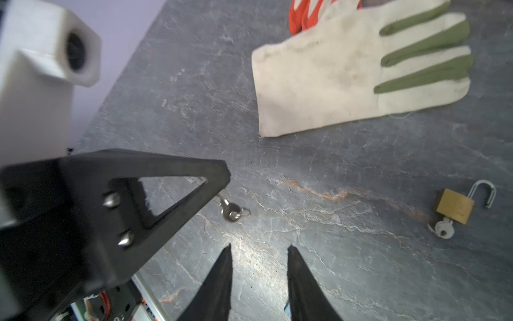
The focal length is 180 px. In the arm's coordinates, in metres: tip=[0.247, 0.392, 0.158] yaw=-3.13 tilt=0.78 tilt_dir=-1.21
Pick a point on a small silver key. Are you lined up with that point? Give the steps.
Small silver key: at (230, 211)
Spot straight below the gripper: (295, 226)
Gap right in the picture ~ -0.091 m
Gap up in the picture ~ 0.016 m
Picture right, in the arm's axes = (cos(yaw), sin(yaw)) = (cos(-3.13), sin(-3.13)) = (-1.000, -0.012)
Picture up, in the arm's axes = (-sin(yaw), cos(yaw)) = (0.012, -1.000)
Move = gap right * picture right + gap up * picture up = -0.091 * (-1.000, -0.012) + 0.016 * (0.012, -1.000) = (0.091, -0.015) m
Target = tip + move = (0.247, 0.392) + (0.091, -0.015) = (0.338, 0.377) m
Distance to move = sqrt(0.091**2 + (-0.015)**2) = 0.092 m
Lined up (within 0.02 m)? 0.092 >= 0.02, so no
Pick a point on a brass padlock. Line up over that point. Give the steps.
Brass padlock: at (455, 209)
Spot straight below the gripper: (295, 226)
Gap right in the picture ~ 0.158 m
Gap up in the picture ~ 0.018 m
Picture right, in the arm's axes = (cos(yaw), sin(yaw)) = (cos(-3.13), sin(-3.13)) = (-1.000, -0.012)
Picture up, in the arm's axes = (-sin(yaw), cos(yaw)) = (0.012, -1.000)
Move = gap right * picture right + gap up * picture up = 0.158 * (-1.000, -0.012) + 0.018 * (0.012, -1.000) = (-0.158, -0.020) m
Target = tip + move = (0.247, 0.392) + (-0.158, -0.020) = (0.089, 0.372) m
Distance to move = sqrt((-0.158)**2 + (-0.020)**2) = 0.159 m
Already lined up (within 0.02 m)? 0.159 >= 0.02, so no
